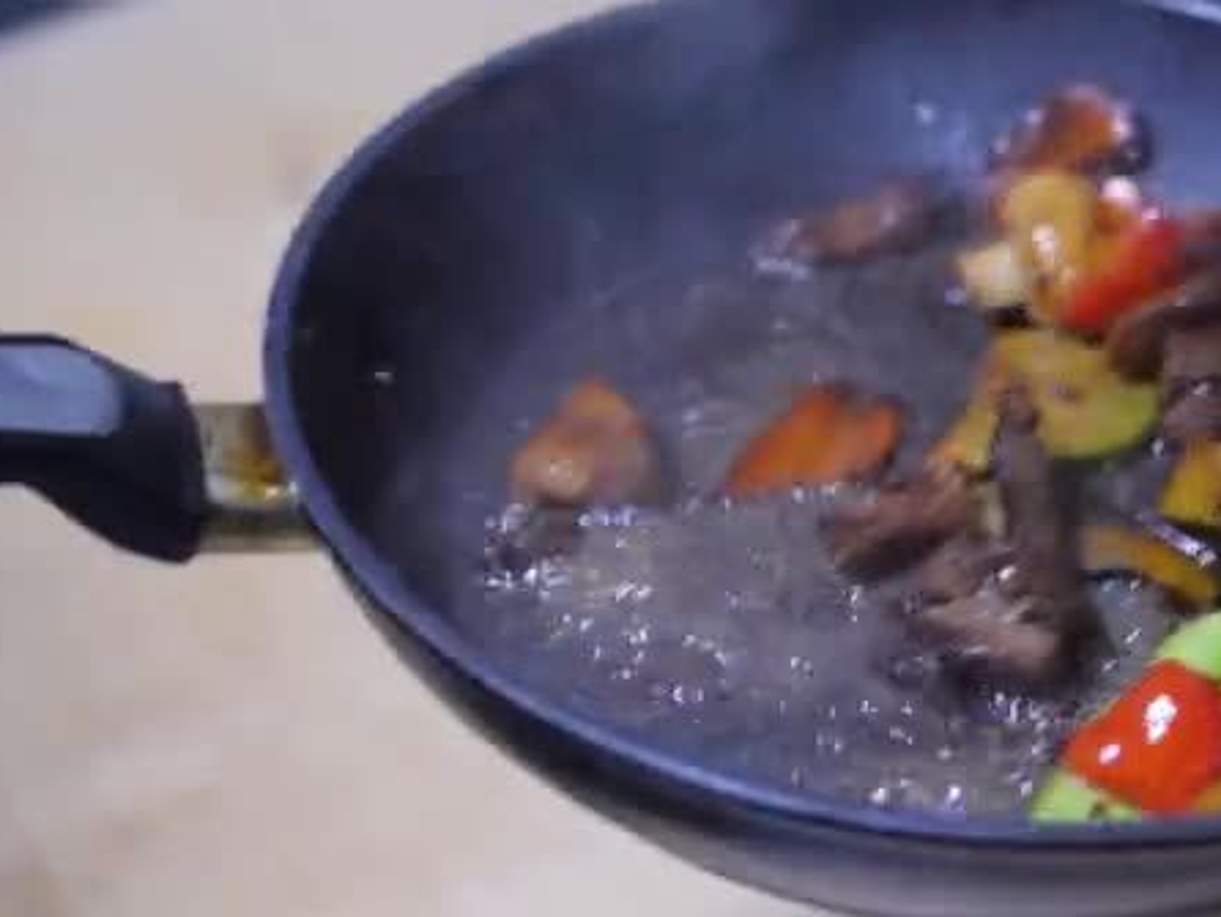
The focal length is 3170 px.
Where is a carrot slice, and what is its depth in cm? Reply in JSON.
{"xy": [819, 442], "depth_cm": 59.2}
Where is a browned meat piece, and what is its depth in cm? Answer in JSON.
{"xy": [1027, 573], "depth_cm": 54.4}
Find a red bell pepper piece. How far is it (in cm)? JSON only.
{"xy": [1164, 740], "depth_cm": 50.7}
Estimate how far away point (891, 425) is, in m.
0.598
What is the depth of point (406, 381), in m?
0.585
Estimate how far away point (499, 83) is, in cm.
59.8
